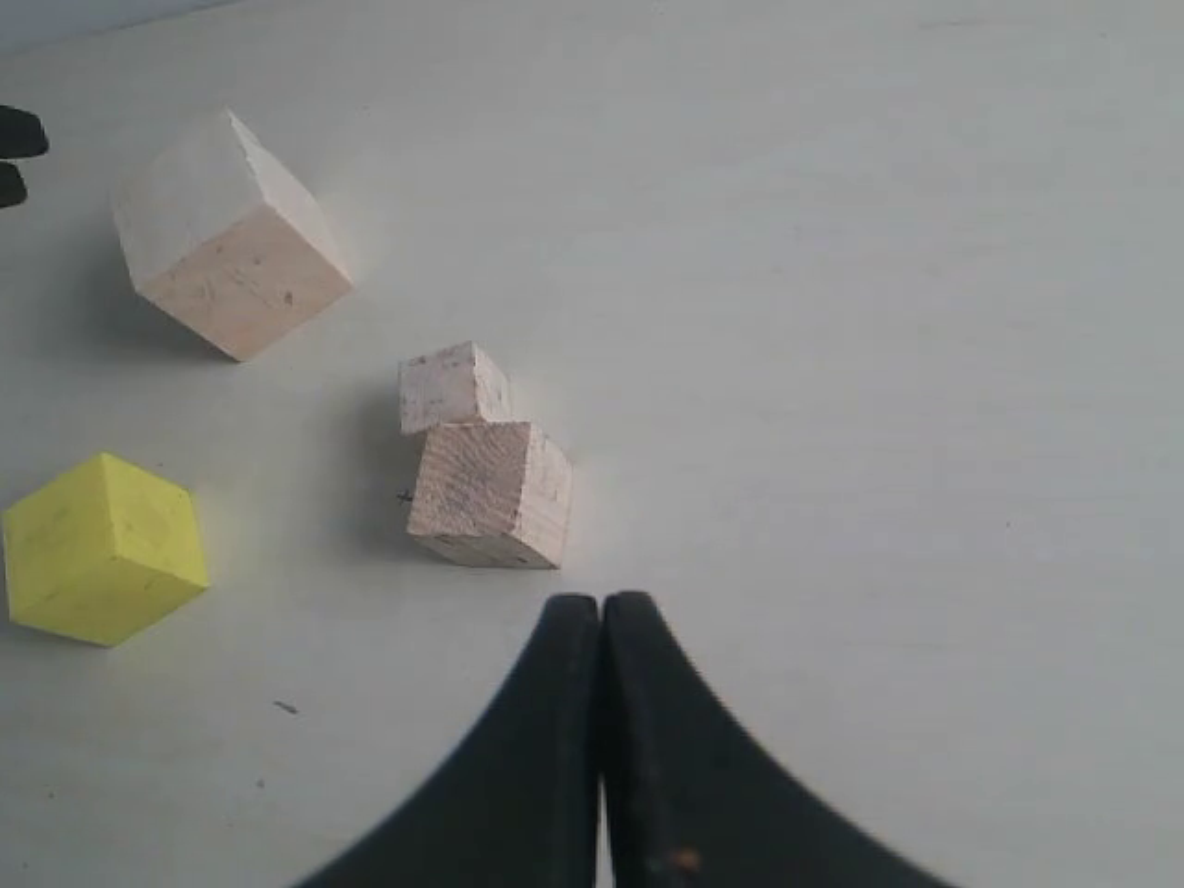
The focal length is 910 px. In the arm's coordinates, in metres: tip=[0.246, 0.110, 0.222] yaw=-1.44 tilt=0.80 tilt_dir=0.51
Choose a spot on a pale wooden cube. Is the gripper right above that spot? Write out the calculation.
Pale wooden cube: at (228, 241)
Going straight down, the gripper lands at: (813, 736)
Offset right in the picture ≈ -0.256 m
Offset up in the picture ≈ 0.223 m
Picture right, in the arm's axes = (cos(yaw), sin(yaw)) = (cos(-1.44), sin(-1.44)) = (0.130, -0.991)
Picture up, in the arm's axes = (-sin(yaw), cos(yaw)) = (0.991, 0.130)
Move = offset right × picture right + offset up × picture up = -0.256 × (0.130, -0.991) + 0.223 × (0.991, 0.130) = (0.188, 0.283) m
Goal = tip + move = (0.246, 0.110) + (0.188, 0.283) = (0.434, 0.393) m
Distance to move = √(0.188² + 0.283²) = 0.340 m
Lined up (within 0.02 m)? 0.340 ≥ 0.02, so no
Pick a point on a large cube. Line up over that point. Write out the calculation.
Large cube: at (100, 546)
Going straight down, the gripper lands at: (813, 736)
Offset right in the picture ≈ -0.297 m
Offset up in the picture ≈ 0.076 m
Picture right, in the arm's axes = (cos(yaw), sin(yaw)) = (cos(-1.44), sin(-1.44)) = (0.130, -0.991)
Picture up, in the arm's axes = (-sin(yaw), cos(yaw)) = (0.991, 0.130)
Move = offset right × picture right + offset up × picture up = -0.297 × (0.130, -0.991) + 0.076 × (0.991, 0.130) = (0.037, 0.304) m
Goal = tip + move = (0.246, 0.110) + (0.037, 0.304) = (0.283, 0.414) m
Distance to move = √(0.037² + 0.304²) = 0.306 m
Lined up before moving (within 0.02 m)? 0.306 ≥ 0.02, so no
